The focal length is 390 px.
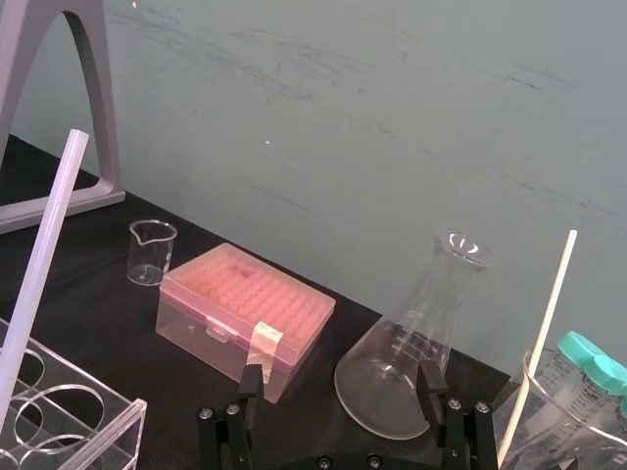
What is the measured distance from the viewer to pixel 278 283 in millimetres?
325

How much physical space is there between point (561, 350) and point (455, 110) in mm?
416

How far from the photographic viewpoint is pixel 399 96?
0.593 meters

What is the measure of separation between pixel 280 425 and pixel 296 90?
53.3 centimetres

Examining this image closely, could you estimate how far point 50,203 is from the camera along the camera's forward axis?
0.150 metres

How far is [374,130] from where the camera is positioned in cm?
62.1

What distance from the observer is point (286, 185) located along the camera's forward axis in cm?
70.4

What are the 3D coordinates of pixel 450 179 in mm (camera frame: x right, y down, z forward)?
(210, -98, 610)

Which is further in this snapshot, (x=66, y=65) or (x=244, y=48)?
(x=66, y=65)

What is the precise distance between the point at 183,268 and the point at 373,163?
425mm

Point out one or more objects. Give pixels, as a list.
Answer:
- conical flask (416,353)

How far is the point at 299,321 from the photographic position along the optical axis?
11.38 inches

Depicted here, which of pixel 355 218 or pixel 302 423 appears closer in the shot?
pixel 302 423

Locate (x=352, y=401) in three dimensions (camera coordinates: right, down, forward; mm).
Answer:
(26, 121, 290)

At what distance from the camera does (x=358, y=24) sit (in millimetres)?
578

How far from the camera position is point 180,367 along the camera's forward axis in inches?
11.00

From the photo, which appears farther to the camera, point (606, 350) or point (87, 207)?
point (606, 350)

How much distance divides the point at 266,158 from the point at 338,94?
0.171 meters
